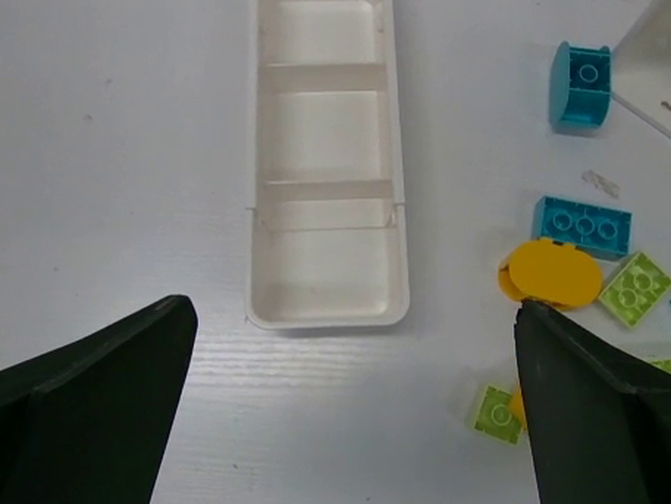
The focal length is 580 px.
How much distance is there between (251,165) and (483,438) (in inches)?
9.28

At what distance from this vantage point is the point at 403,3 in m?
0.458

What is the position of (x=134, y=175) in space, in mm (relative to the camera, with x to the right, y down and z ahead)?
(-147, -56, 431)

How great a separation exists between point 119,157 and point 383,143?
196 mm

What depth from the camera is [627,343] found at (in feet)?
1.289

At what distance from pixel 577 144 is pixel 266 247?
9.66 inches

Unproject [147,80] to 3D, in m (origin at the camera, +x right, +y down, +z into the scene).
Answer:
(-0.144, -0.132, 0.448)

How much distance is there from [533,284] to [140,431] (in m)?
0.305

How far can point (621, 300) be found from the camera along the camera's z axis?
0.379 metres

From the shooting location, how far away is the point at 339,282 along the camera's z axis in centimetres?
40.6

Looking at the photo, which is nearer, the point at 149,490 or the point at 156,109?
the point at 149,490

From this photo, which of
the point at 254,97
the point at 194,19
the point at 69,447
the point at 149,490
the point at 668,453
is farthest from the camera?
the point at 194,19

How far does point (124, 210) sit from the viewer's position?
0.425 metres

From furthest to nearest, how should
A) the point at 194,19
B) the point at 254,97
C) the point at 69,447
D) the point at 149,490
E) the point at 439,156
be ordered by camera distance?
the point at 194,19
the point at 439,156
the point at 254,97
the point at 149,490
the point at 69,447

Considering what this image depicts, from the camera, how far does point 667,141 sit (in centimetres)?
42.6

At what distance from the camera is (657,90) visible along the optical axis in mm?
433

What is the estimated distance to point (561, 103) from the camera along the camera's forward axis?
404 mm

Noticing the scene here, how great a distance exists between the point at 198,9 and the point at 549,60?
0.921ft

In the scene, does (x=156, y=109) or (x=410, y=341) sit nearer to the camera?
(x=410, y=341)

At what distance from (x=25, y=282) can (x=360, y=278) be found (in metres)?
0.235

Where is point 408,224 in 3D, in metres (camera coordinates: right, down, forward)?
(0.054, -0.020, 0.417)

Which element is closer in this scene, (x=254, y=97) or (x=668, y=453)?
(x=668, y=453)

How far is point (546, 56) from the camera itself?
0.444m
